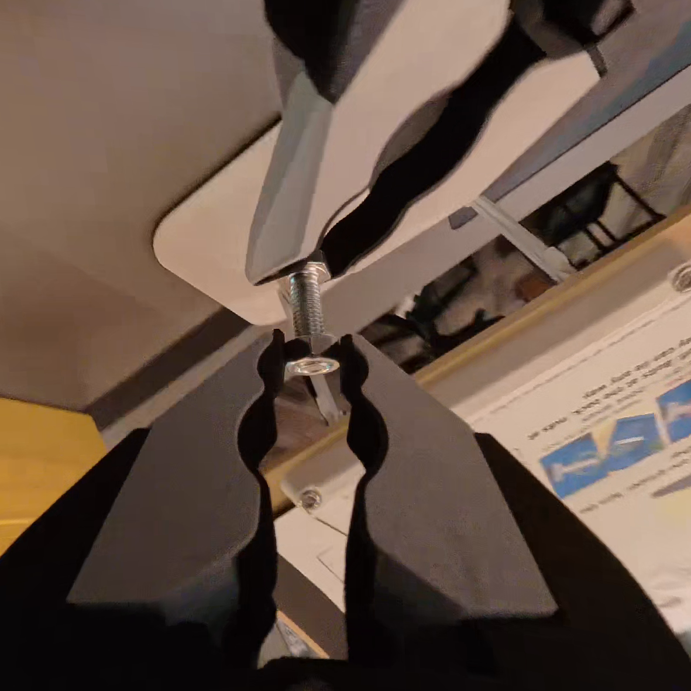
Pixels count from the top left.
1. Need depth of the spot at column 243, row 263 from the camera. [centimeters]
roughly 33.2 cm
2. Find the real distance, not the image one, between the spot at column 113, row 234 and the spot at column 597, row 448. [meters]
roughly 0.291 m
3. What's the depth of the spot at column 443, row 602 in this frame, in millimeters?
roughly 62 mm
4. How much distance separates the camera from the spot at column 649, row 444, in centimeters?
roughly 26.3 cm
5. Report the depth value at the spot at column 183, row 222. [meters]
roughly 0.277 m
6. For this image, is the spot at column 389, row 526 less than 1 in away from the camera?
no
